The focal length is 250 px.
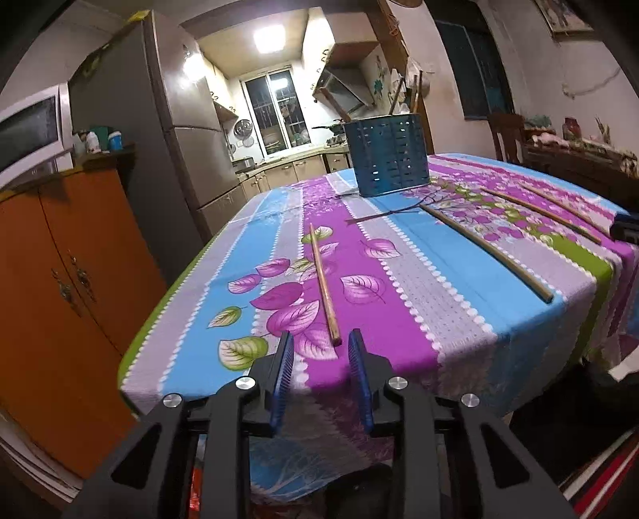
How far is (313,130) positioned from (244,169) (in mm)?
1253

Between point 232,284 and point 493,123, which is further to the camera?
point 493,123

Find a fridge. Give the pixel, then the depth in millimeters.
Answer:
(180, 132), 723 millimeters

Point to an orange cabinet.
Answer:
[60,280]

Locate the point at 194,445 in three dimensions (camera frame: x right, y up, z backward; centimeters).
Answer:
(-4.1, -5.7, -5.8)

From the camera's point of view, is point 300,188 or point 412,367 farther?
point 300,188

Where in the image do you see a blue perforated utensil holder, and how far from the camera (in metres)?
[389,156], 0.386 metres

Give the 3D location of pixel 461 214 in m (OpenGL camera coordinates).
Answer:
(0.181, 0.072, -0.268)

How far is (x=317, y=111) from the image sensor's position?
3.083 m

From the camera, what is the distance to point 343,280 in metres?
0.214

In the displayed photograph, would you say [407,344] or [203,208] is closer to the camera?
[407,344]

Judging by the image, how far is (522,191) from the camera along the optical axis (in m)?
0.295

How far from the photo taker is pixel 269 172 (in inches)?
118.15

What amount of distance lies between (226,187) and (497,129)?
6.750ft

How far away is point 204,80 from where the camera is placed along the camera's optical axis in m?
0.961

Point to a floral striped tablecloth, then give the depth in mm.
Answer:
[439, 288], 170 mm

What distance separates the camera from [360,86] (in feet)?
6.272

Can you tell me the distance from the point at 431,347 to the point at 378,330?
38 millimetres

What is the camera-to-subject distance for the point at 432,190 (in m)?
0.378

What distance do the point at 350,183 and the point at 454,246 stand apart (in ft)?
1.317

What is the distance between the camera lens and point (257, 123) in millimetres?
3099
